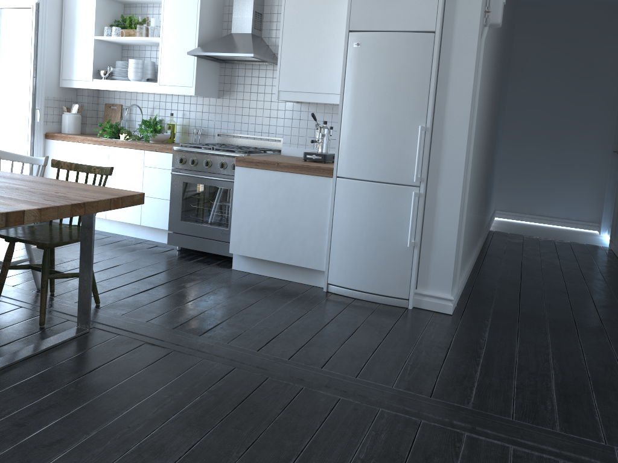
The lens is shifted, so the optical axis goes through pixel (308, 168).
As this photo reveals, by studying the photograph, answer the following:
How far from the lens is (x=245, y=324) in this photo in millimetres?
3019

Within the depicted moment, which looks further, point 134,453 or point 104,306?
point 104,306

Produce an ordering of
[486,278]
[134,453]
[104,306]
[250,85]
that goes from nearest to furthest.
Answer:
1. [134,453]
2. [104,306]
3. [486,278]
4. [250,85]

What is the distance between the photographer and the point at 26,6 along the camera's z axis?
4814 mm

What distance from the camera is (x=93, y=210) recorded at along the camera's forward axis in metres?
2.57

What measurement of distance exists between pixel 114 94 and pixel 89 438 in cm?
414

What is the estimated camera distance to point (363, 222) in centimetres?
359

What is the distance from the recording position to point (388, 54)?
3.47 metres

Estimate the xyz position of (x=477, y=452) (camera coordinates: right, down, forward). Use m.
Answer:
(0.63, 1.06, 1.97)

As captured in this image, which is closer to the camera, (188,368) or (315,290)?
(188,368)

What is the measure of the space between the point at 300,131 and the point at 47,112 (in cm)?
254

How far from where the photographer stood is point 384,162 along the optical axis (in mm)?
3510

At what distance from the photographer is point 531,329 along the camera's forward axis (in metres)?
3.32

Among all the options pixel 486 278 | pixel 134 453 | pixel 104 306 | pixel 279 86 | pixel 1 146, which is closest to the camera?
pixel 134 453

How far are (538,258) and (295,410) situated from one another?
3988mm

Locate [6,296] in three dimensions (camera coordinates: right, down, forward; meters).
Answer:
(-1.79, 0.76, 3.14)

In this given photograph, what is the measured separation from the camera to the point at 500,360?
2808 mm

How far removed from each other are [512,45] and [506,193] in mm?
2143

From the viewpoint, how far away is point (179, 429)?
1965 mm

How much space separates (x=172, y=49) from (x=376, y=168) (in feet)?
7.47

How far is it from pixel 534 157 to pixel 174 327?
6315 millimetres

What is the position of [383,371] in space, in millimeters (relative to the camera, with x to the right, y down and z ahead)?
(361, 985, 2571)
